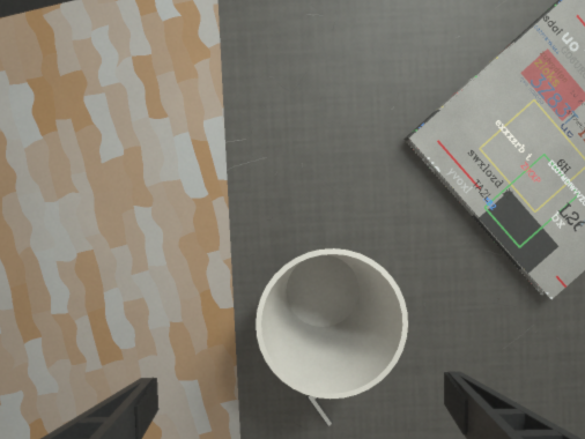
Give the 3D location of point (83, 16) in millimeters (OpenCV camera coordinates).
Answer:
(-149, -145, 335)

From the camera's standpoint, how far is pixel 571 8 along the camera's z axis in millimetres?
320

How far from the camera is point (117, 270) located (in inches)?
13.71

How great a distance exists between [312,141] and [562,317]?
229 mm

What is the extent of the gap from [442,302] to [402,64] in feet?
0.584

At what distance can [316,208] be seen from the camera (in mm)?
344

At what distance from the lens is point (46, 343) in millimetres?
352

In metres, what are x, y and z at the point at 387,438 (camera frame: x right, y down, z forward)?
(0.072, 0.165, 0.357)

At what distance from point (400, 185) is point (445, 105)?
0.064 metres

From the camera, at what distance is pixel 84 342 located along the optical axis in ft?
1.156

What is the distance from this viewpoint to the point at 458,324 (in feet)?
1.150

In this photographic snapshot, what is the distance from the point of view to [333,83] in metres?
0.338

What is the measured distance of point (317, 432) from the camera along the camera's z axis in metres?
0.357
